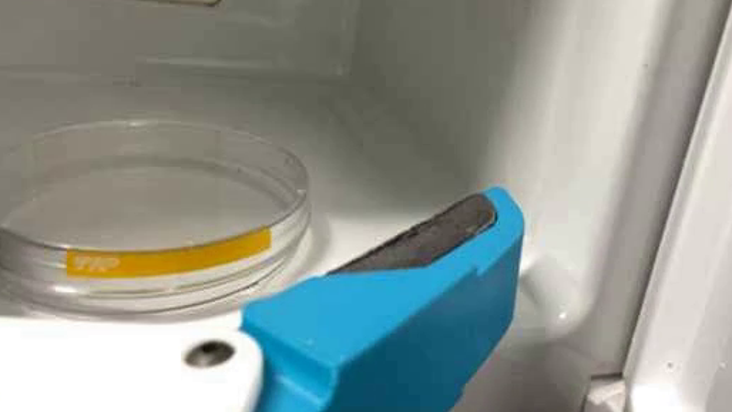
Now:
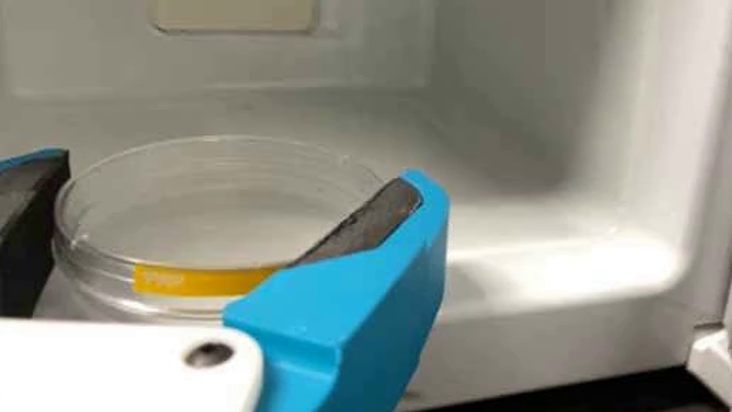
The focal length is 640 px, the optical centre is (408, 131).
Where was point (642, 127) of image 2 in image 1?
[553, 144]
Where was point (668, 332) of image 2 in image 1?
[565, 381]
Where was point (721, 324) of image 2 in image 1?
[620, 375]
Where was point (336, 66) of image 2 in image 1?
[246, 46]
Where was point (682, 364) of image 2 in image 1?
out of view
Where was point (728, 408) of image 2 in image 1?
out of view
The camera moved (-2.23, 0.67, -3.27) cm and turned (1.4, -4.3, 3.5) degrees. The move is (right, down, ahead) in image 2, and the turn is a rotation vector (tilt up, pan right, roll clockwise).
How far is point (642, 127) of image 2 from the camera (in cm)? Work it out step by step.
Same point in image 1: (553, 144)
Lens distortion: small
Without the rotation = (553, 144) rotated by (-1.4, 4.3, -3.5) degrees = (606, 150)
Shift in x = 606 - 642 = -36 px
Pixels from centre = 606 - 408 = 198 px
Depth = (focal length * move right - pixels from centre * move ahead) / shift = (640 * (-2.23) - 198 * (-3.27)) / (-36) = (-1427.2 - (-647.46)) / (-36) = -779.74 / (-36) = 21.7 cm
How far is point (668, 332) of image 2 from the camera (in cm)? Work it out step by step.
Same point in image 1: (565, 381)
Lens distortion: small
Without the rotation = (565, 381) rotated by (-1.4, 4.3, -3.5) degrees = (635, 393)
Shift in y = 393 - 332 = 61 px
Pixels from centre = 393 - 131 = 262 px
Depth = (focal length * move down - pixels from centre * move ahead) / shift = (640 * 0.67 - 262 * (-3.27)) / 61 = (428.8 - (-856.74)) / 61 = 1285.54 / 61 = 21.1 cm
